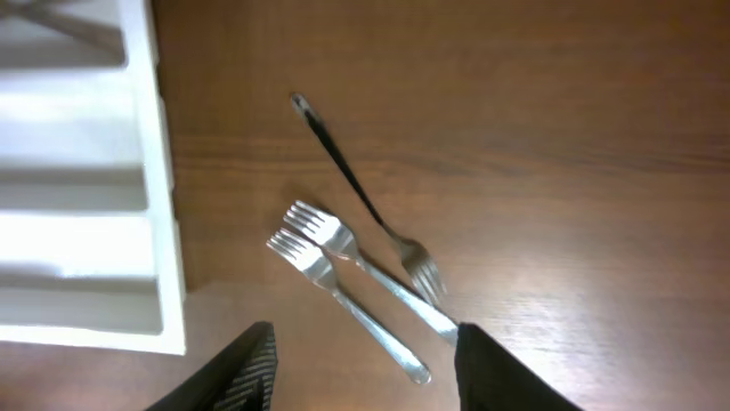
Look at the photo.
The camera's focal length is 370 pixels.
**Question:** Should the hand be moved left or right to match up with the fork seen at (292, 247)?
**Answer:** left

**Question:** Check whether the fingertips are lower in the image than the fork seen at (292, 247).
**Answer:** yes

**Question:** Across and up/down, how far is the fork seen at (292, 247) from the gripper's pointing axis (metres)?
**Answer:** left by 0.062 m, down by 0.097 m

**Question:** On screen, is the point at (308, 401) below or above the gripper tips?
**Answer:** below

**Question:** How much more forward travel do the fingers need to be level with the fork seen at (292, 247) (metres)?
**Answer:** 0.207 m

